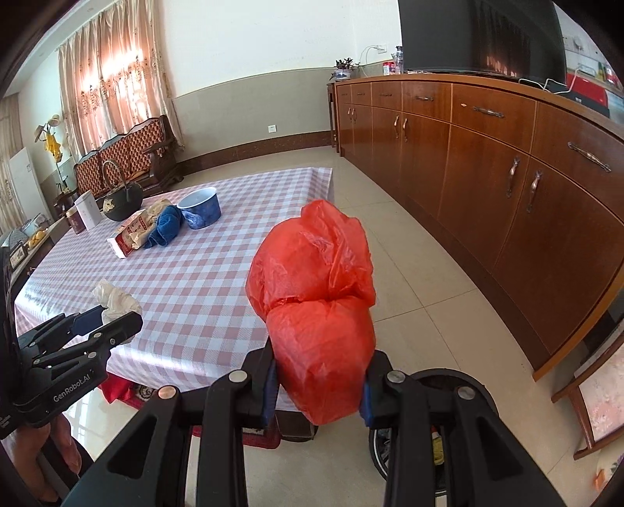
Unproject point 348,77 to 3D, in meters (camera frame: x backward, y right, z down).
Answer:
(-1.841, 0.339, -1.949)

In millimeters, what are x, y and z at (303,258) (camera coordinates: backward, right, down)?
(-104, -5, -5)

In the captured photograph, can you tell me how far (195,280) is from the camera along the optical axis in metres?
0.292

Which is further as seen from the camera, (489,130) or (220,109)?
(220,109)

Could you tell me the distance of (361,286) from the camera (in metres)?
0.097

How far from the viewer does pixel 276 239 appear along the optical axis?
118 mm

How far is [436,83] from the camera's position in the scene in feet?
2.124

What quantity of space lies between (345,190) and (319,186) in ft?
3.553

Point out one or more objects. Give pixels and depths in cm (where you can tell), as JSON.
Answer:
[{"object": "red bag", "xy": [316, 296], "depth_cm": 9.7}, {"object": "black bin", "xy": [460, 382]}]

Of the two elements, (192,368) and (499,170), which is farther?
(499,170)

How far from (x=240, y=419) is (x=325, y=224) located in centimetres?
8.7

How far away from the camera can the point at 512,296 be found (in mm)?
599

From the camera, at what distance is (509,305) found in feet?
2.042

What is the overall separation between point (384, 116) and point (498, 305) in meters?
1.152

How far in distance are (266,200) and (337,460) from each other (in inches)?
24.40

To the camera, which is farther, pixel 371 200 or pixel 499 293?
pixel 371 200

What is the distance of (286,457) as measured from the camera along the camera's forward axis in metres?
0.458

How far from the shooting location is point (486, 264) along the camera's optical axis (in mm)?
718
